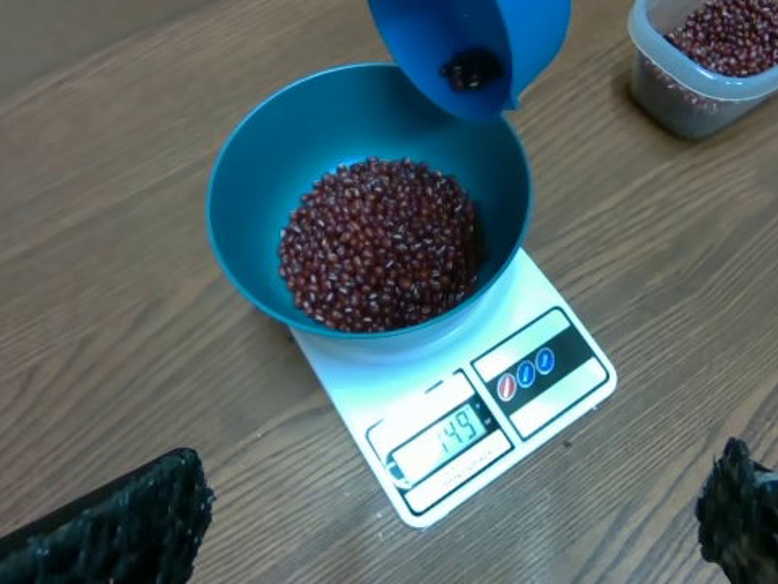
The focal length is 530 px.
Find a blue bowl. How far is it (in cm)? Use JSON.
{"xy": [350, 114], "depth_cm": 32.4}
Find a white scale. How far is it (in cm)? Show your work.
Position in the image: (451, 403)
Endpoints: (352, 434), (566, 305)
Size in pixels = √((566 − 352)² + (434 − 305)²) = 250 px
True size ≈ 15.0 cm
Distance = focal length × true size / size in pixels = 530 × 15.0 / 250 = 31.8 cm
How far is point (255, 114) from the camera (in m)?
0.286
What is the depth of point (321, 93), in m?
0.306
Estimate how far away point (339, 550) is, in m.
0.293
